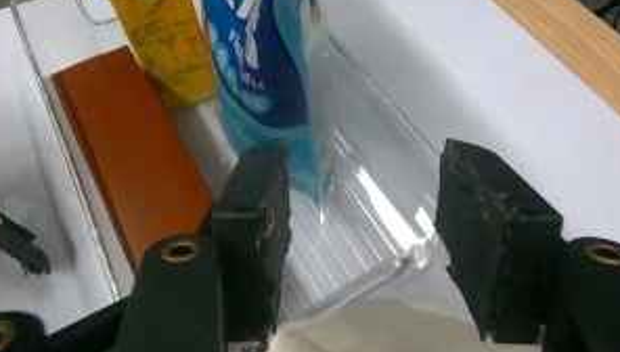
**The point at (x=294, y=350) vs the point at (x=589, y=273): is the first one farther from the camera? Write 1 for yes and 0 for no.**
1

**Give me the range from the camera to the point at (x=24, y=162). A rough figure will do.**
Somewhere near 12 in.

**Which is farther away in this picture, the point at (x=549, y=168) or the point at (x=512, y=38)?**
the point at (x=512, y=38)

